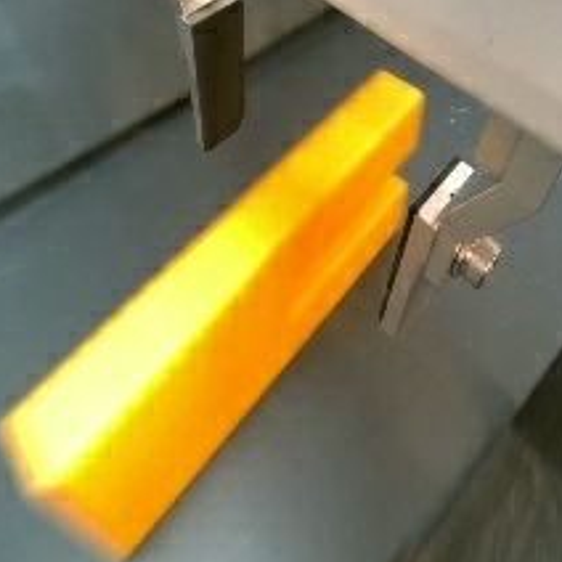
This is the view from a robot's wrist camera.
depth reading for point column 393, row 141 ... 15.0 centimeters
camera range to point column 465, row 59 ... 6.4 centimeters
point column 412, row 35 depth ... 6.8 centimeters
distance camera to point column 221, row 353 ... 12.0 centimeters
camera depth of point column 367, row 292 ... 17.7 centimeters
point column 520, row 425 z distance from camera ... 13.6 centimeters
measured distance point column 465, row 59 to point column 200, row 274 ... 7.7 centimeters
